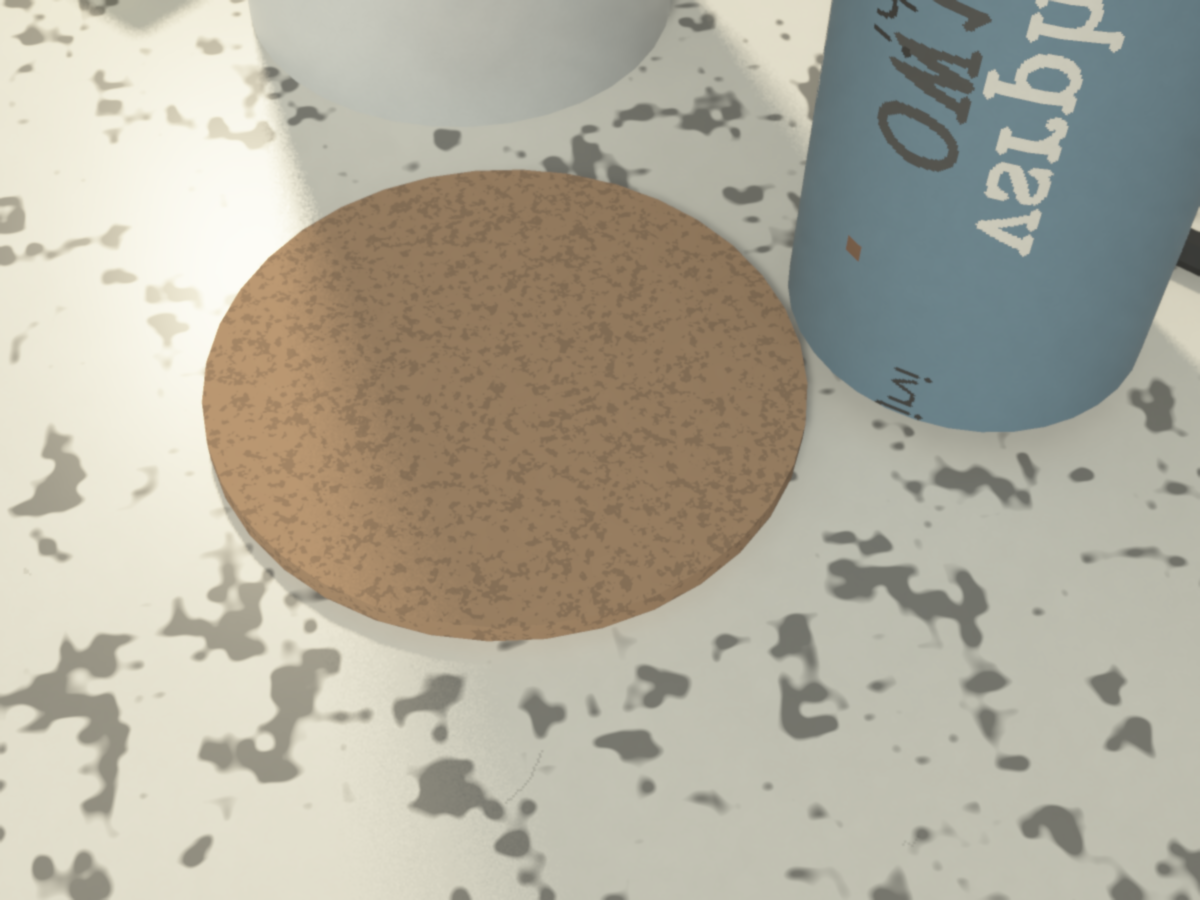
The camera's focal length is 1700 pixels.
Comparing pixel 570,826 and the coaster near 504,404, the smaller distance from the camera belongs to pixel 570,826.
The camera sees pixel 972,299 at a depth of 25.4 centimeters.
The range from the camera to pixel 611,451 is 27.5 centimeters.
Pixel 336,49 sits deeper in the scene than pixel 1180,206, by 7.4 centimeters.
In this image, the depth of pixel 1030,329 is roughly 25.7 centimeters.
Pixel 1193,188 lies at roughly 24.7 centimeters from the camera.
